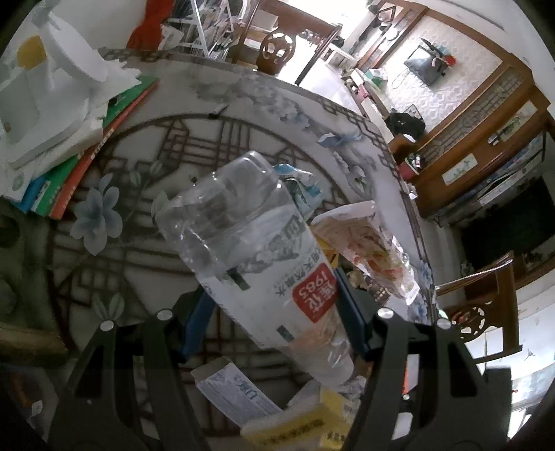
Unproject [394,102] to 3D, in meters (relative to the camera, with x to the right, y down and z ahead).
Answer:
(1.794, -1.745, 2.514)

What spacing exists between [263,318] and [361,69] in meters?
4.50

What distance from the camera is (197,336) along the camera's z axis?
7.2cm

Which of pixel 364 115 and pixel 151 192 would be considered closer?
pixel 151 192

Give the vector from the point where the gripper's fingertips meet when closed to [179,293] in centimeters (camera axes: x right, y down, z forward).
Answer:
(-9.2, 3.8, 5.1)

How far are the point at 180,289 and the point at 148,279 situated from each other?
3.3cm

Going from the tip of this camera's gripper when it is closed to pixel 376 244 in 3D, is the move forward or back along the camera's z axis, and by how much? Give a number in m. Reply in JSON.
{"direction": "forward", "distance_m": 0.045}

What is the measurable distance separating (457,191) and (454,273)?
1132mm

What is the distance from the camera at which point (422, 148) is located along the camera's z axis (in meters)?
2.06

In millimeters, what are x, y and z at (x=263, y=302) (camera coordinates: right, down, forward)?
(-5, 36, 86)

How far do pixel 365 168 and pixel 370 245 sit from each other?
297 mm

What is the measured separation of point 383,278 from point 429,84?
10.451 ft

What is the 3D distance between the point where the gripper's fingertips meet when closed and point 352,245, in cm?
10.3

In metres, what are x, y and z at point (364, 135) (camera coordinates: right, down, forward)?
(0.236, -0.220, 0.511)

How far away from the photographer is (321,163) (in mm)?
361

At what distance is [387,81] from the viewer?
262.3cm

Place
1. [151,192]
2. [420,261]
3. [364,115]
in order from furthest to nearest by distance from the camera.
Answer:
1. [364,115]
2. [420,261]
3. [151,192]

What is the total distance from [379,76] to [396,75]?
1.001 feet

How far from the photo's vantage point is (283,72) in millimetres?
2267

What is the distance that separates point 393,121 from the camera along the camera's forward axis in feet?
6.95

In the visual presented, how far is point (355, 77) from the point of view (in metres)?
2.86

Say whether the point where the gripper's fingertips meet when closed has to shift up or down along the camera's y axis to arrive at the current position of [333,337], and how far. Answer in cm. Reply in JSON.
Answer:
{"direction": "down", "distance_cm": 3.6}

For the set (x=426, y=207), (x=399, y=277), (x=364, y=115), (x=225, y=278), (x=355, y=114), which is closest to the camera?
(x=225, y=278)

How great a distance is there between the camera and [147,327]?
6.2 cm

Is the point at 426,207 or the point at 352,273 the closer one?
the point at 352,273

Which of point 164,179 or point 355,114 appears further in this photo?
point 355,114

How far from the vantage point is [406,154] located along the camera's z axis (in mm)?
2255
